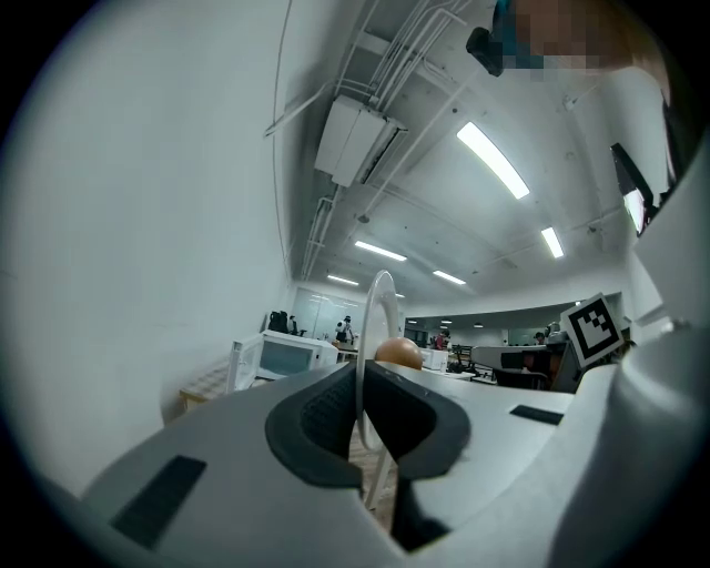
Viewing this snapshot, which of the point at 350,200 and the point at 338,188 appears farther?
the point at 350,200

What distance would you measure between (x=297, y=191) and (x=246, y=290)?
5.703ft

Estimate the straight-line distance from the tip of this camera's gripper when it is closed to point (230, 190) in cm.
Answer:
96.4

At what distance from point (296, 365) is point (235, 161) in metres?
1.117

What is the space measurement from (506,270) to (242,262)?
603.0 centimetres

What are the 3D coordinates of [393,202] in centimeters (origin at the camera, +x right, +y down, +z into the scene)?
(70.0, -156.1, 300.5)

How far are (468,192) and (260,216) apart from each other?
9.559ft

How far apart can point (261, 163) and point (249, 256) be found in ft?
2.353

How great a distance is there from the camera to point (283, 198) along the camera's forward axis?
5.501 feet

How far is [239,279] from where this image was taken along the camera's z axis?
1.125m

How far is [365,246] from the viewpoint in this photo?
3303mm

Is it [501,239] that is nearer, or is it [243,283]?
[243,283]

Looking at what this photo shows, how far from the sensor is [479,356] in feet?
0.616

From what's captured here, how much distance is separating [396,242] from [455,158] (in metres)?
2.662

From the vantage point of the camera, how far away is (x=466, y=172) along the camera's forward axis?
6.209 ft

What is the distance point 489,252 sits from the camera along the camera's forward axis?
11.722 ft

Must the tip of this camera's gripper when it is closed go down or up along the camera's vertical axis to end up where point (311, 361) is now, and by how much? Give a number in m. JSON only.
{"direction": "down", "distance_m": 0.392}

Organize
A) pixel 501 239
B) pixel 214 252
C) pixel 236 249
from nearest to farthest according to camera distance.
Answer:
pixel 214 252 < pixel 236 249 < pixel 501 239

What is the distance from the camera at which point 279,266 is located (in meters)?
2.691

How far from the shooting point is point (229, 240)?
2.657 feet

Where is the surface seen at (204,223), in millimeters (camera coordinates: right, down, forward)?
(-645, -253, 541)

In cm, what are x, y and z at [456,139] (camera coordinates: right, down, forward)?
(123.1, -178.6, 150.1)

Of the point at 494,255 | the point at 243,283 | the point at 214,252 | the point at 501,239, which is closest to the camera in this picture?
the point at 214,252

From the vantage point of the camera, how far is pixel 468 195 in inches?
88.59

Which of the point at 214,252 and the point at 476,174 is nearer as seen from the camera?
the point at 214,252

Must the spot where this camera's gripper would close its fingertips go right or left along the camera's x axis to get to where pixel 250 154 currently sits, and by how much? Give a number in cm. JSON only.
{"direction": "left", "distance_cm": 56.9}

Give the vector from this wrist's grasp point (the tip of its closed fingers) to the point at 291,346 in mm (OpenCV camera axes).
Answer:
(-376, 304, 759)
